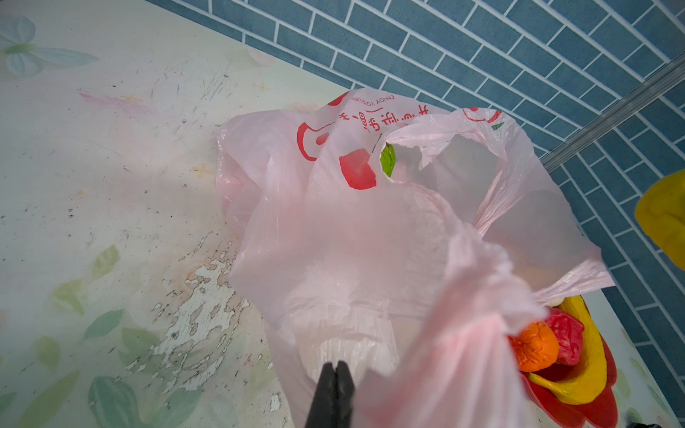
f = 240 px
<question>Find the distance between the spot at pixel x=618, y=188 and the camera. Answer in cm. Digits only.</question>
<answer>63.2</answer>
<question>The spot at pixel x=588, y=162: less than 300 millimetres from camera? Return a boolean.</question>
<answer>false</answer>
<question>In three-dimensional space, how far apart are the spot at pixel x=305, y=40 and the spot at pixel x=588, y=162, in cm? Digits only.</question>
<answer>85.8</answer>
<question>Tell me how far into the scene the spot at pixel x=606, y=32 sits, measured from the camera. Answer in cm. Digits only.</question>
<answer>51.5</answer>
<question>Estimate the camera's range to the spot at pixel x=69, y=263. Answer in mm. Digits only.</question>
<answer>208</answer>
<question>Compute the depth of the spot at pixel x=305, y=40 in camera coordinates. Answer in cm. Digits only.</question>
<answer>51.3</answer>
